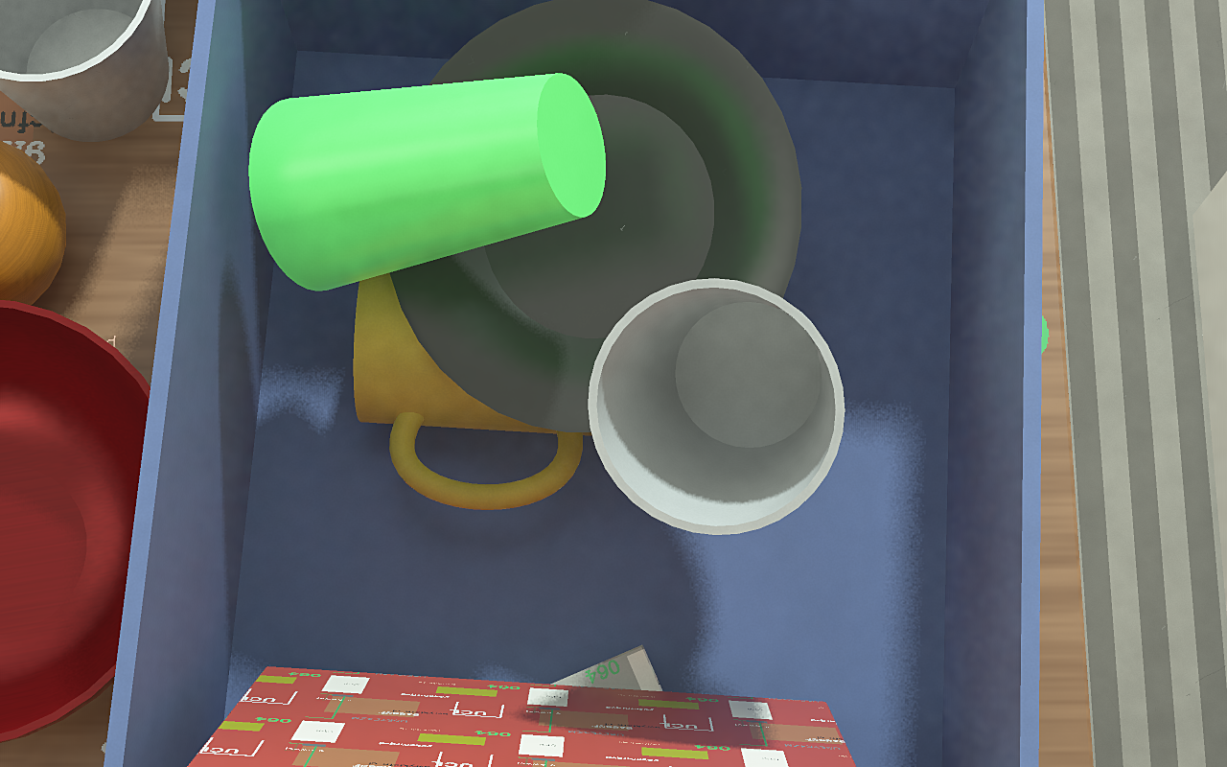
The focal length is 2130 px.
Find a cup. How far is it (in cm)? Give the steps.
Position in the image: (716, 406)
Endpoints: (625, 315), (807, 497)
Size in pixels = √((807 − 625)² + (497 − 315)²) = 257 px
Physical size ≈ 8.5 cm
Depth = focal length × physical size / size in pixels = 2130 × 8.5 / 257 = 70.4 cm
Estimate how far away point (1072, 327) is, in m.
1.756
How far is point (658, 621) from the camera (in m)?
0.866
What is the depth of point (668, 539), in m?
0.876
